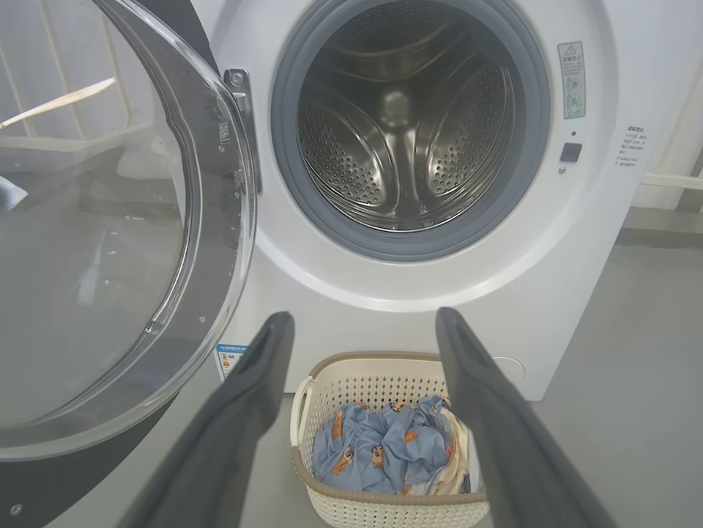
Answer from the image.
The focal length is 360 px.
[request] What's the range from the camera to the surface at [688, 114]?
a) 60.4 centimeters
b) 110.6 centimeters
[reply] b) 110.6 centimeters
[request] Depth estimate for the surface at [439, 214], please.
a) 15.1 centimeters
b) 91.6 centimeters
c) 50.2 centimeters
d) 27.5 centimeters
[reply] c) 50.2 centimeters
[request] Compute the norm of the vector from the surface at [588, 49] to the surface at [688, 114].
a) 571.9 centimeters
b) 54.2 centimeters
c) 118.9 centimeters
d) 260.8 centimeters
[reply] c) 118.9 centimeters
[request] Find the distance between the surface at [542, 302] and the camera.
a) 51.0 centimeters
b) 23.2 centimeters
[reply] a) 51.0 centimeters
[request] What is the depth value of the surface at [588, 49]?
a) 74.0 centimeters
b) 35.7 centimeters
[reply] b) 35.7 centimeters
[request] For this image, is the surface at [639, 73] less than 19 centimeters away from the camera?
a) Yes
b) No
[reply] b) No
